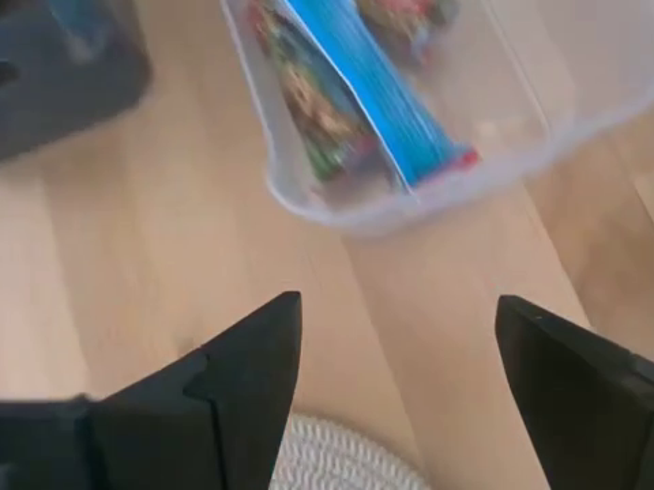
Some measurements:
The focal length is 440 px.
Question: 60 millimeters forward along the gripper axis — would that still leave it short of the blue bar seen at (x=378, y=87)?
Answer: Yes.

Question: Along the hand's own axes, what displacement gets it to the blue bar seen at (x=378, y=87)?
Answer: 1 millimeter to the left; 53 millimeters up; 118 millimeters forward.

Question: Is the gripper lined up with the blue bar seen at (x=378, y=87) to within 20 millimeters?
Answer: No.

